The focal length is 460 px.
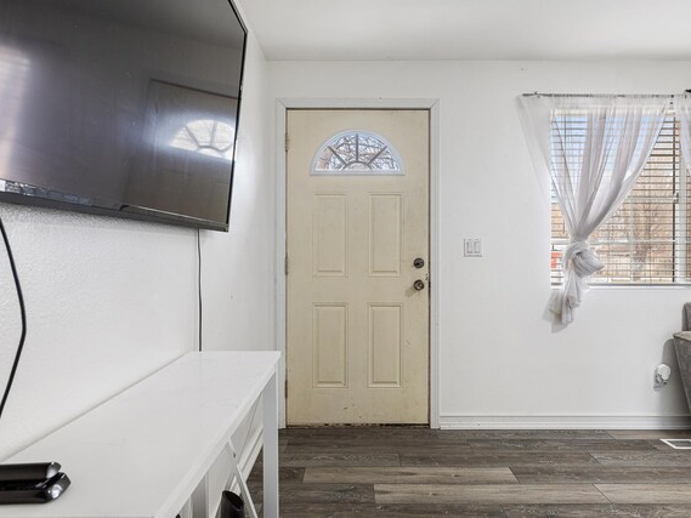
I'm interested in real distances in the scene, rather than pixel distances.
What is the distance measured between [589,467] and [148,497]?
2.47m

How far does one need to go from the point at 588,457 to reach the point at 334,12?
2.73 m

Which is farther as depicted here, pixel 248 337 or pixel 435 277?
pixel 435 277

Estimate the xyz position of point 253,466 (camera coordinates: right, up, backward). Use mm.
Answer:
(-490, -1106, -2472)

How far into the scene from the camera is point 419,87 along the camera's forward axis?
9.77ft

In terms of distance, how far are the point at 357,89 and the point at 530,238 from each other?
1.47 m

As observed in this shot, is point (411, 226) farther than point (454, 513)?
Yes

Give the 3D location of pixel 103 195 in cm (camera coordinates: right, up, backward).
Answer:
(-51, 13, -99)

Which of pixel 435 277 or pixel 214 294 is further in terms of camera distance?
pixel 435 277

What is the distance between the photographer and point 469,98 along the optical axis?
2.96 meters

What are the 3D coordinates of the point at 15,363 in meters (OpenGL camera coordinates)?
(-0.57, -0.18, -0.81)

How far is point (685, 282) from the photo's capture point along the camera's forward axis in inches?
115

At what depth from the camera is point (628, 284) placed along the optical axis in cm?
294

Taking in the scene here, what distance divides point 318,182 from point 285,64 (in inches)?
30.9

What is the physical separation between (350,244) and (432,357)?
904 millimetres

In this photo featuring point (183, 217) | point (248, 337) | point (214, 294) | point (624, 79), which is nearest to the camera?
point (183, 217)

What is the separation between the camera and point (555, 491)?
215 cm

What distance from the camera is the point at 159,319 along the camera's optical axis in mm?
1442

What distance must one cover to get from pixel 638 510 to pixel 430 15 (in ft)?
8.31

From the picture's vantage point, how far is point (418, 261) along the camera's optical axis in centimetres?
298

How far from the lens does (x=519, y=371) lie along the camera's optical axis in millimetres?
2961

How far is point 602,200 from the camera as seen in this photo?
287 centimetres

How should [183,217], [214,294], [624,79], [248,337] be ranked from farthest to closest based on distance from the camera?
[624,79] → [248,337] → [214,294] → [183,217]
